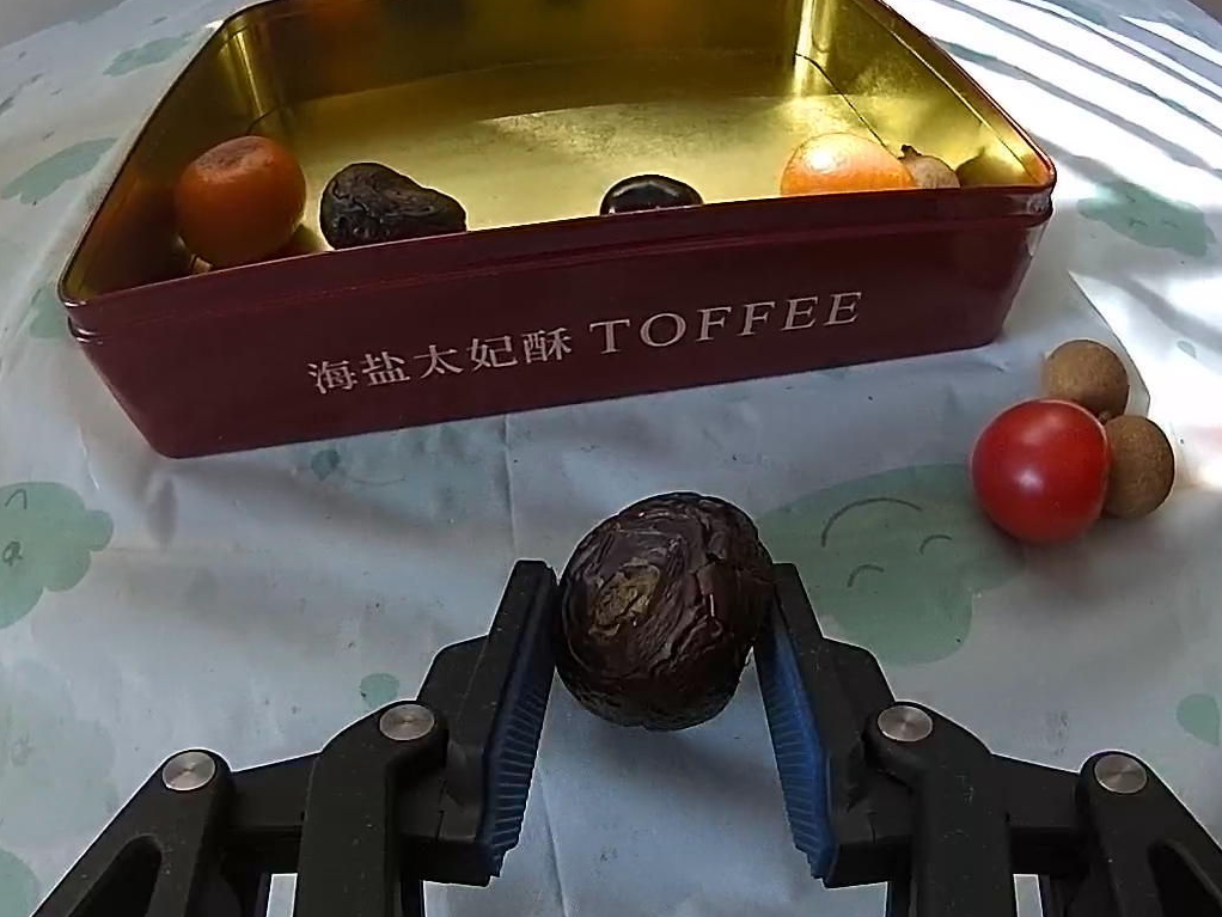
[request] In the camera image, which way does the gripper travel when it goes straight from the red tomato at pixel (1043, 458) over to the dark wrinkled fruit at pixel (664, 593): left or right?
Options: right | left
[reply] left
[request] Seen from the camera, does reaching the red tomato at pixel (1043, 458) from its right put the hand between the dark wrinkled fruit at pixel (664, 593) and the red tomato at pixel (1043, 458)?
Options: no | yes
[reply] no
